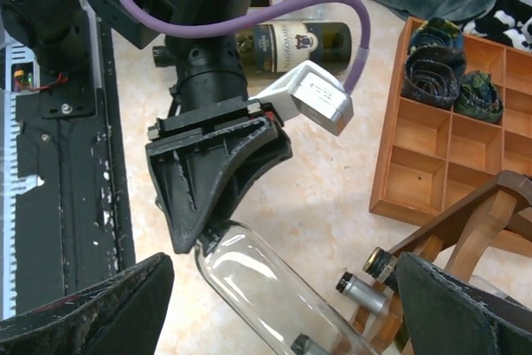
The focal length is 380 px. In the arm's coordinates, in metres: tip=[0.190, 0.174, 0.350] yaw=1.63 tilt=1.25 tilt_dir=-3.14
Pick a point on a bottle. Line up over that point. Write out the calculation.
Bottle: at (323, 351)
Where the gripper would land: (260, 304)
Offset right in the picture ≈ 0.046 m
Offset up in the picture ≈ -0.031 m
Picture right, in the arm's axes = (cos(yaw), sin(yaw)) = (cos(1.63), sin(1.63)) = (-0.059, 0.998)
Picture up, in the arm's axes = (-sin(yaw), cos(yaw)) = (-0.998, -0.059)
Move = offset right · picture right + offset up · picture up = 0.046 · (-0.059, 0.998) + (-0.031) · (-0.998, -0.059) = (0.028, 0.048) m
New position = tip + move = (0.190, 0.174) + (0.028, 0.048) = (0.218, 0.222) m
Length of the move = √(0.028² + 0.048²) = 0.056 m
Lined up before the move (within 0.02 m)? 0.056 ≥ 0.02, so no
